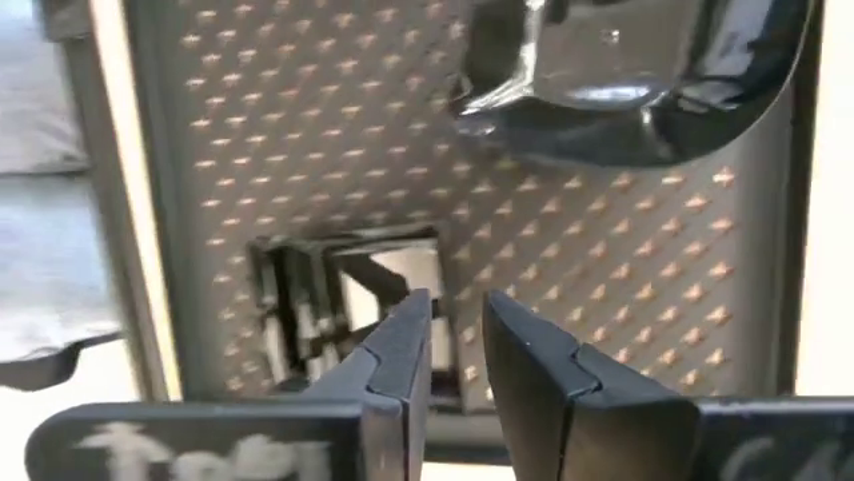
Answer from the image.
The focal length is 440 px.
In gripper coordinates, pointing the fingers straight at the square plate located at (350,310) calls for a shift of 4.0 cm left and 3.0 cm down.
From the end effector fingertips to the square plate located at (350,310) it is 7.3 cm.
